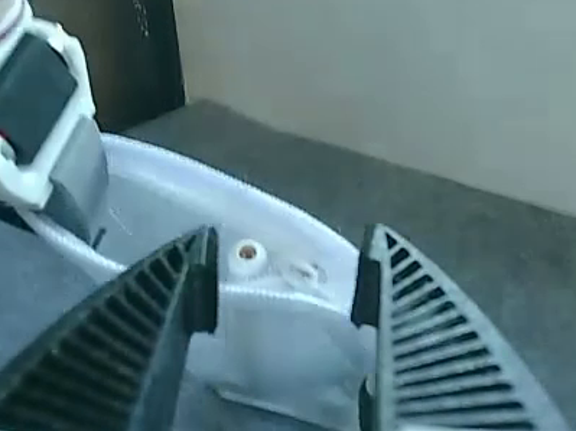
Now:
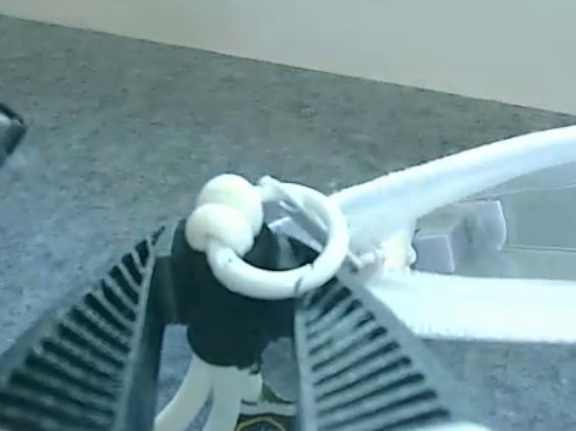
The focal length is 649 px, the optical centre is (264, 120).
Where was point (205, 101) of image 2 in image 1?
[455, 241]
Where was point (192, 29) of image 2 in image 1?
[441, 162]
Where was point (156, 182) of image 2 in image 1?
hidden
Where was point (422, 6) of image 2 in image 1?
out of view
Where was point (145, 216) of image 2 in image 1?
hidden
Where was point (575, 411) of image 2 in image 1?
out of view
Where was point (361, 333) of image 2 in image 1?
on the gripper
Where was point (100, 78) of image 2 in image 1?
[350, 203]
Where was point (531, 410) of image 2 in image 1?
out of view
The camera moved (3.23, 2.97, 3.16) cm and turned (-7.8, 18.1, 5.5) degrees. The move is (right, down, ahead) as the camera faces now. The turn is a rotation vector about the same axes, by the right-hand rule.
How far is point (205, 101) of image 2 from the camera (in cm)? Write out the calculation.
Same point in image 1: (455, 241)
Lens distortion: small
With the camera's turn undone = (455, 241) rotated by (7.8, -18.1, -5.5) degrees = (249, 139)
Disparity in x = 249 - 205 = 44 px
Pixels from centre = 249 - 264 = -15 px
Depth = (focal length * move right - pixels from centre * move ahead) / disparity = (649 * 3.23 - (-15) * 3.16) / 44 = (2096.27 - (-47.4)) / 44 = 2143.67 / 44 = 48.7 cm
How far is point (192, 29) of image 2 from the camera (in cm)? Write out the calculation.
Same point in image 1: (441, 162)
Lens distortion: small
With the camera's turn undone = (441, 162) rotated by (7.8, -18.1, -5.5) degrees = (231, 66)
Disparity in x = 231 - 192 = 39 px
Pixels from centre = 231 - 264 = -33 px
Depth = (focal length * move right - pixels from centre * move ahead) / disparity = (649 * 3.23 - (-33) * 3.16) / 39 = (2096.27 - (-104.28)) / 39 = 2200.55 / 39 = 56.4 cm
